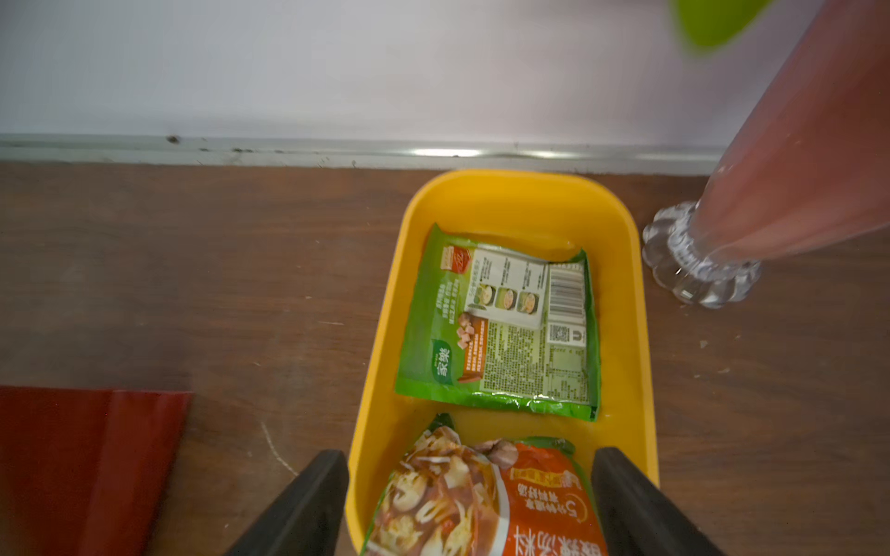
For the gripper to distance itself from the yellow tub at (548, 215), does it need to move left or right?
left

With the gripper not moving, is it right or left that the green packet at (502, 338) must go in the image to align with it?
left

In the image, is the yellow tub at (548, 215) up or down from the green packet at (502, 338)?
up

